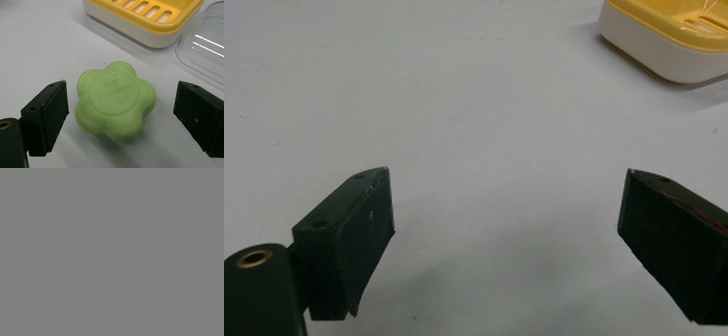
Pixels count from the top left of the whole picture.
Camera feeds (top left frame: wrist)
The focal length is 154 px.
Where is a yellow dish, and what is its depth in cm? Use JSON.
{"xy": [142, 21], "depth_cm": 15.2}
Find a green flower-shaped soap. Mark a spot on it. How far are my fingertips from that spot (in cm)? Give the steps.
Where the fingertips would meet: pixel (119, 93), depth ≈ 11.2 cm
Green flower-shaped soap: pixel (116, 101), depth ≈ 10.9 cm
Ahead = object depth - fingertip depth = 10.9 - 11.2 = -0.3 cm
Right of the fingertips ≈ -0.3 cm
Down from the fingertips ≈ 0.5 cm
Total distance = √(ahead² + right² + down²) = √((-0.3)² + (-0.3)² + 0.5²) = 0.7 cm
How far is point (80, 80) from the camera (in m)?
0.124
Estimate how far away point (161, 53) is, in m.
0.173
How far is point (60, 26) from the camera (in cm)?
20.6
